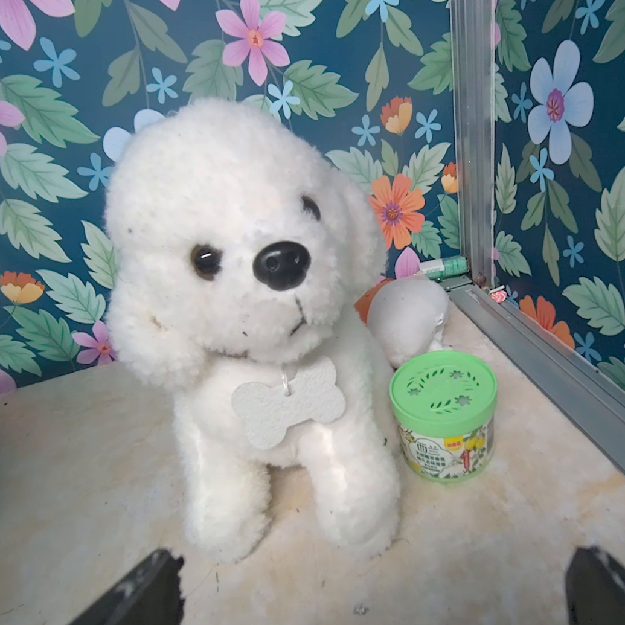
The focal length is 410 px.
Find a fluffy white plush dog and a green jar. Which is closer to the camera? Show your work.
Fluffy white plush dog: pixel (256, 312), depth ~ 16.0 cm
Green jar: pixel (443, 412), depth ~ 23.8 cm
Comparison: 16.0 < 23.8
Closer: fluffy white plush dog
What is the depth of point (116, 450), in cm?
34.1
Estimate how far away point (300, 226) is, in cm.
16.1
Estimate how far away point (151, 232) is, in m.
0.16
